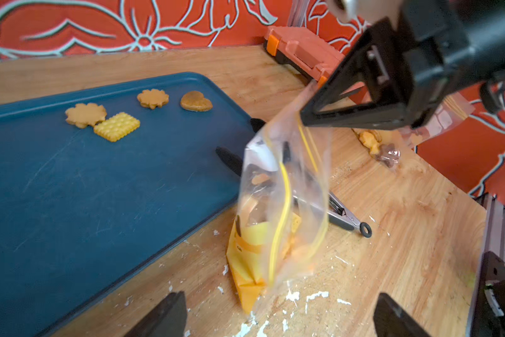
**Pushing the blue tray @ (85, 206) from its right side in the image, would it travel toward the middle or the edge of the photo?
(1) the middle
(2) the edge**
2

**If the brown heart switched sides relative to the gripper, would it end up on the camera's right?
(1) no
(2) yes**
2

